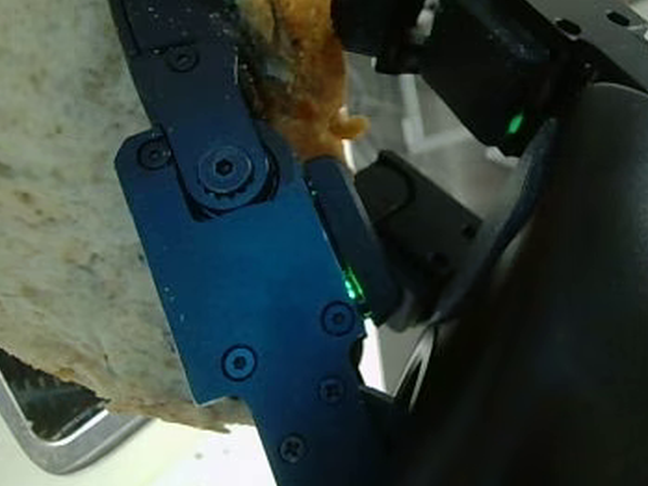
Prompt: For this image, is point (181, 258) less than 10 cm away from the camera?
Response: yep

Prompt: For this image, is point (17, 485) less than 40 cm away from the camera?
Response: yep

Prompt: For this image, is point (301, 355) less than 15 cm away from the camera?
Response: yep

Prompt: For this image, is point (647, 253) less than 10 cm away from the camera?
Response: yep

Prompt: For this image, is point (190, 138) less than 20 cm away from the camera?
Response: yep

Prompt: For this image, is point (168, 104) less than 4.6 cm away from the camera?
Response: nope

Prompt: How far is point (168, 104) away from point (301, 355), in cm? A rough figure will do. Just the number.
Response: 4

